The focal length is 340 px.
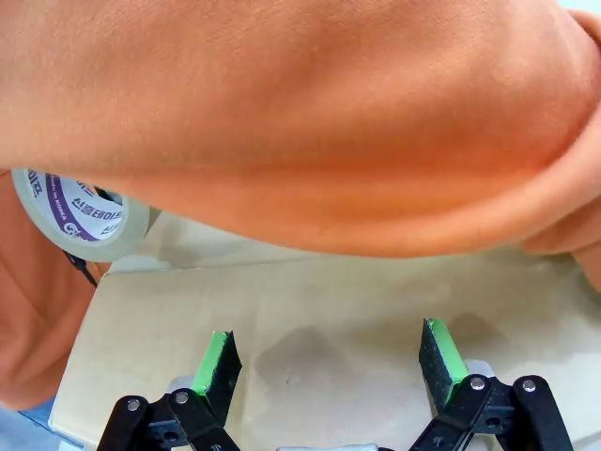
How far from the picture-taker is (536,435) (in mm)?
65

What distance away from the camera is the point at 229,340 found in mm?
130

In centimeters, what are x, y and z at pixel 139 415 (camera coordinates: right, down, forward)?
(-5.0, 5.2, 8.4)

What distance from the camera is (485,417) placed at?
8.1cm

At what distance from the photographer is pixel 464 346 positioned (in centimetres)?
15.2

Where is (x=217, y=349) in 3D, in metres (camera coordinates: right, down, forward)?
(-0.034, 0.041, 0.121)

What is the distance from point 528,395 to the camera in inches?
3.07

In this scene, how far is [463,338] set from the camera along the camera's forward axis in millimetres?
154

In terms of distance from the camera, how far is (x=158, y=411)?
90mm

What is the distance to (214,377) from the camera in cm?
10.8

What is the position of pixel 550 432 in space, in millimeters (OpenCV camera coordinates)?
(65, 51, 64)

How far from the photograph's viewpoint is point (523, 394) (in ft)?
0.258
